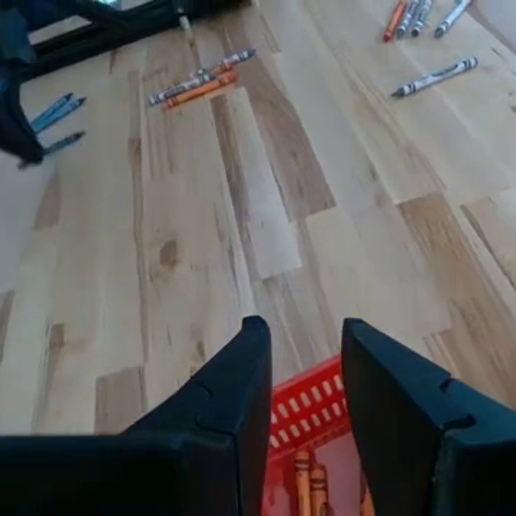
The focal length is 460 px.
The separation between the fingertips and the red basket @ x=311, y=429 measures 0.185 meters.
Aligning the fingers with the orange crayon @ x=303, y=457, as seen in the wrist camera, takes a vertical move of 0.151 meters down.
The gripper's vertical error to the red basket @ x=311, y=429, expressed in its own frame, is 0.136 meters down.
